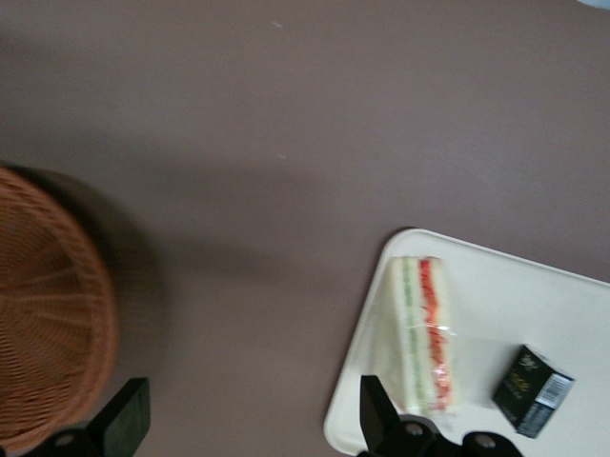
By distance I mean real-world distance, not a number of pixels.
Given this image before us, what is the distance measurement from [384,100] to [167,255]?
0.267m

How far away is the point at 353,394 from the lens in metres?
0.400

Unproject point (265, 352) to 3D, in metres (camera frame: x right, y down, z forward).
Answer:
(-0.045, 0.128, 0.397)

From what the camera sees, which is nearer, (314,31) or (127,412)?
(127,412)

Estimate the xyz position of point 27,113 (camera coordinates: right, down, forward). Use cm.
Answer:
(-27.4, -11.7, 35.9)

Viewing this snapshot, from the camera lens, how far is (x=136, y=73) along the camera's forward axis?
1.156ft

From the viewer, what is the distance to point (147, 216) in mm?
374

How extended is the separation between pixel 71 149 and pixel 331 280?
291mm

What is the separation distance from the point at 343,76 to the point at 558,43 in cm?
20.4

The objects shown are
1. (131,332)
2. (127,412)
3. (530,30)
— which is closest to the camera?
(127,412)

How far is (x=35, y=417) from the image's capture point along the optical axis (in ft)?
1.222

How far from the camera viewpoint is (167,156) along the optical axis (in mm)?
365

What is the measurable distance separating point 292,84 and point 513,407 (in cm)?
38.6

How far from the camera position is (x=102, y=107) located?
0.358 meters

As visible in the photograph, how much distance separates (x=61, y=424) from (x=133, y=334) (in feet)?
0.332

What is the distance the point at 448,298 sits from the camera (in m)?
0.376

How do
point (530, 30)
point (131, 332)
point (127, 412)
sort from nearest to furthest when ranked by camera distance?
point (127, 412) < point (530, 30) < point (131, 332)

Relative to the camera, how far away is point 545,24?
1.129 feet

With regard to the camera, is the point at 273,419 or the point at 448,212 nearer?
the point at 448,212

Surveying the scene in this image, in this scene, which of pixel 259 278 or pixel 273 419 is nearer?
pixel 259 278

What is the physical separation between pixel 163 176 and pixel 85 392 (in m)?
0.223

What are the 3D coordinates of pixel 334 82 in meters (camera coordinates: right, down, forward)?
(0.025, -0.145, 0.352)

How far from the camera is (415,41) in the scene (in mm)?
346
